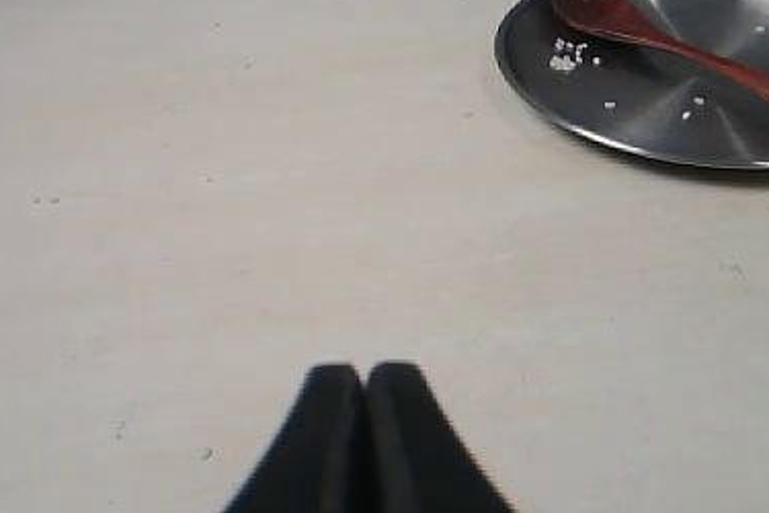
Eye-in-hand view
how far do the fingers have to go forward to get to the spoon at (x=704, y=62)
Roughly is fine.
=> 36 centimeters along the approach axis.
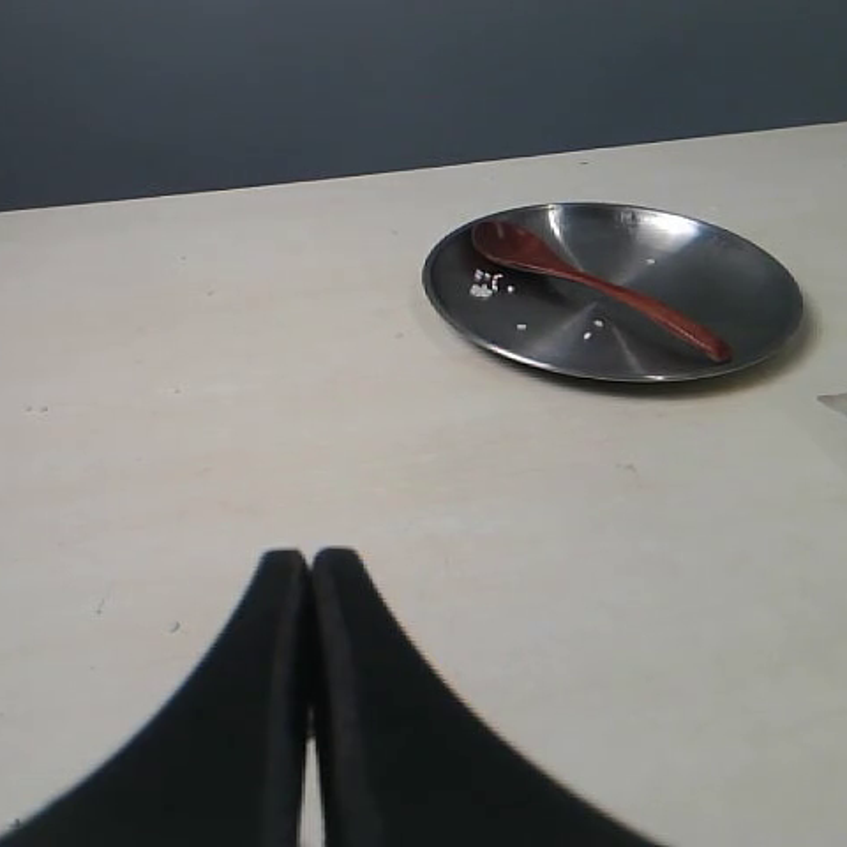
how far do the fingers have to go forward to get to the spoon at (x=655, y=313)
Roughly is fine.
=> 34 centimeters along the approach axis.
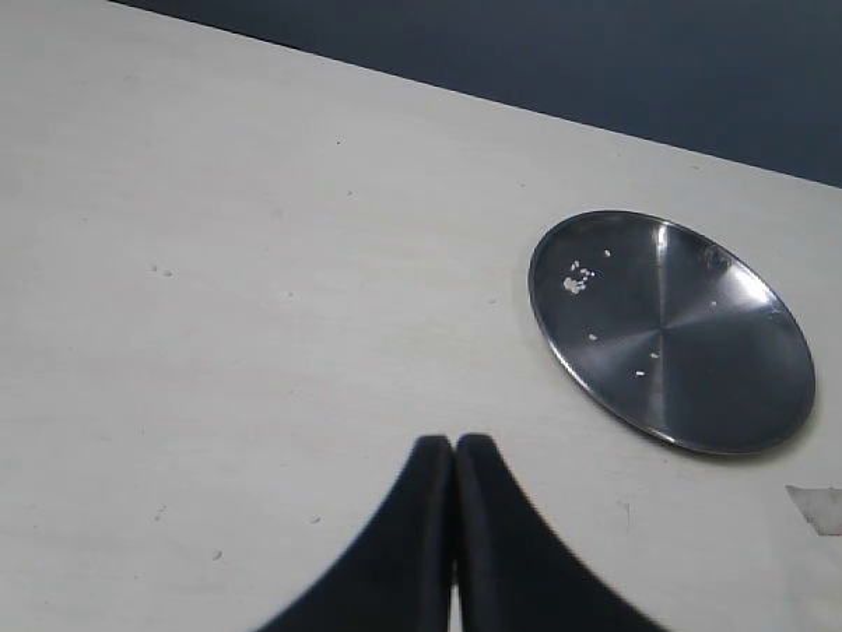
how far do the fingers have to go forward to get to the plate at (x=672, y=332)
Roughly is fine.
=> 32 centimeters along the approach axis.
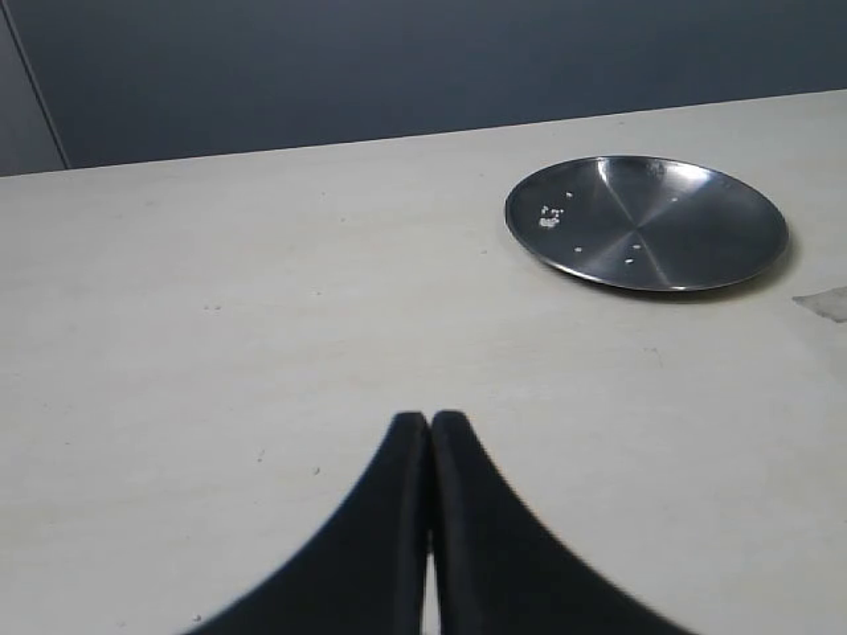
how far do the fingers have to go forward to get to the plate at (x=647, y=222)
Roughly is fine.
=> 38 centimeters along the approach axis.
